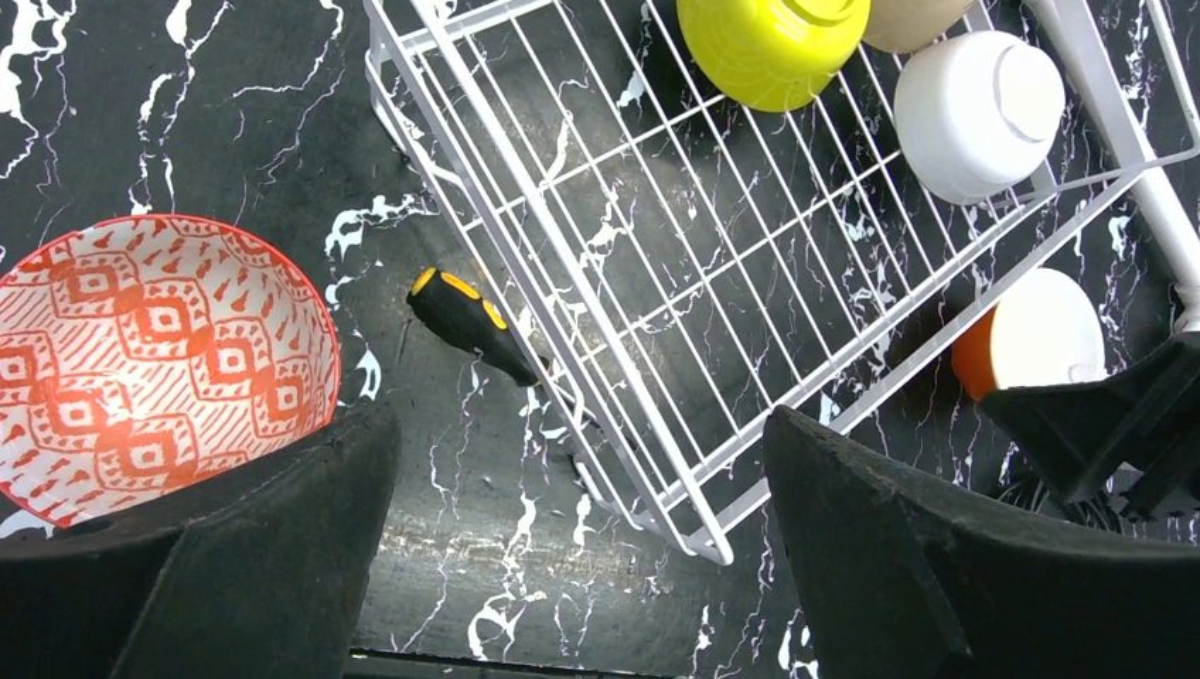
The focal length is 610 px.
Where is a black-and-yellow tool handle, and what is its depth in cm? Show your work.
Location: (464, 318)
Edges: (416, 279), (538, 380)
Apparent span = sqrt((538 - 416)^2 + (380 - 279)^2) = 158 px
Real span: about 8.4 cm
Depth = focal length * real span / apparent span = 610 * 8.4 / 158 = 32.4 cm
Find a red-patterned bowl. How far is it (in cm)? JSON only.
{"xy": [169, 338], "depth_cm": 25.6}
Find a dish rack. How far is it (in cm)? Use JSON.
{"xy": [711, 241], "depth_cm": 39.4}
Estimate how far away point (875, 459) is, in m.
0.106
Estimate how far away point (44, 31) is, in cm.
27.4
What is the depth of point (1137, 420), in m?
0.283
